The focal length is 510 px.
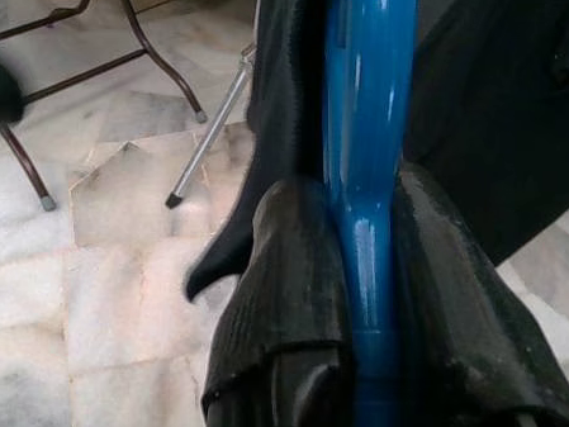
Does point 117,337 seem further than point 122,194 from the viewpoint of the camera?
No

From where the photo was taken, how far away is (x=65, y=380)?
2.722 feet

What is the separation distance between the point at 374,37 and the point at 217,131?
41.97 inches

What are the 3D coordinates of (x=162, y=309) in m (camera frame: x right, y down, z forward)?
(-0.229, 0.180, 0.954)

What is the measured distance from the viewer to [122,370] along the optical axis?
0.86m

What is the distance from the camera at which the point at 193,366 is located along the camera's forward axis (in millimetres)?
889

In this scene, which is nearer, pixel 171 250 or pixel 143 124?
pixel 171 250

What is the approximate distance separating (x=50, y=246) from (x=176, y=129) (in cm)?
45.7

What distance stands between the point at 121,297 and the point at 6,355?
211 millimetres

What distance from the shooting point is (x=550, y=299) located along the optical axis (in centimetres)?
114.4

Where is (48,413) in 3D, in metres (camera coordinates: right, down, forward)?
(-0.373, 0.316, 0.790)

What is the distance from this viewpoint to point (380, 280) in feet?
0.21

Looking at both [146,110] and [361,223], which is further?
[146,110]

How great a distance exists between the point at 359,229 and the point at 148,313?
93.1 cm

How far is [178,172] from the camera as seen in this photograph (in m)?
1.21

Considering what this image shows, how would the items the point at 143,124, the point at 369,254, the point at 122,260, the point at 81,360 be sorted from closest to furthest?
the point at 369,254
the point at 81,360
the point at 122,260
the point at 143,124

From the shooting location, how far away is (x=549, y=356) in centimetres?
6.4

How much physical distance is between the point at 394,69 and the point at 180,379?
2.891 ft

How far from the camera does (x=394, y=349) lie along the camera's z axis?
0.209ft

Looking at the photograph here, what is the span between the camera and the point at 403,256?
6.5cm

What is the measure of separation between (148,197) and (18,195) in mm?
271

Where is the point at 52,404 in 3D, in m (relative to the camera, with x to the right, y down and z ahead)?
(-0.371, 0.306, 0.800)

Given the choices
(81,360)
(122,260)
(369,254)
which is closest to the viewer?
(369,254)
